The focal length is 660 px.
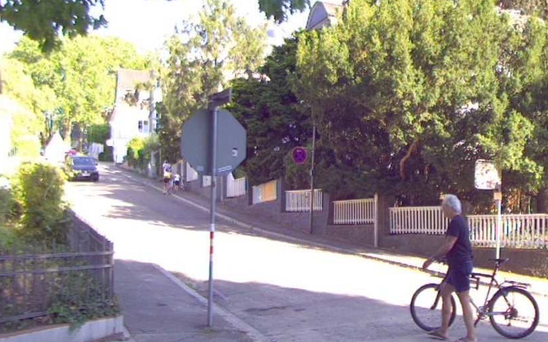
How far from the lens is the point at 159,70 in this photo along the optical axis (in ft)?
140

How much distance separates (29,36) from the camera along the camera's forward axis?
7.96 metres

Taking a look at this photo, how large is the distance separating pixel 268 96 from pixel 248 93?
1.48 meters

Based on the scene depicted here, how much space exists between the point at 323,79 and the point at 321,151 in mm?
5222

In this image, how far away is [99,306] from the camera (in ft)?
26.0

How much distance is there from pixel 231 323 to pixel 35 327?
2.77 metres

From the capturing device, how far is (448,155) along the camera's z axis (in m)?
17.3

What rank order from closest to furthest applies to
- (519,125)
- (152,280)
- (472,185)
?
(152,280), (519,125), (472,185)

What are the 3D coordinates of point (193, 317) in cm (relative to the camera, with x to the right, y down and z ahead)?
(-110, 195, 910)

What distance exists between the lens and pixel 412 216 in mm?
20074

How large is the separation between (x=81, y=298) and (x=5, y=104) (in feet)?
171

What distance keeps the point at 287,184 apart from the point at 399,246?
330 inches

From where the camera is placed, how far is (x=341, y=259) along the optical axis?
16249 millimetres

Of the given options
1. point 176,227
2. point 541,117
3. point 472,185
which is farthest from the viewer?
point 176,227

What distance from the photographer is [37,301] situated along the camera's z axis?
7323mm

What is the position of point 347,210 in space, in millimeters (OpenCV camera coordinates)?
(2604, 1336, 22903)

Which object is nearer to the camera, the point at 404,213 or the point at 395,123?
the point at 395,123

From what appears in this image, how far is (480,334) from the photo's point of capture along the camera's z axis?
8.32 m

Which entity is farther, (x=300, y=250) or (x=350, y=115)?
(x=350, y=115)

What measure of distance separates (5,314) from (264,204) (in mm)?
21390

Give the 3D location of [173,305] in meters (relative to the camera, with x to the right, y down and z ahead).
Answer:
(-1.47, 1.91, 9.73)

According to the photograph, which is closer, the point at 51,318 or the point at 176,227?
the point at 51,318

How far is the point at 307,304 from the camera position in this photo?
411 inches
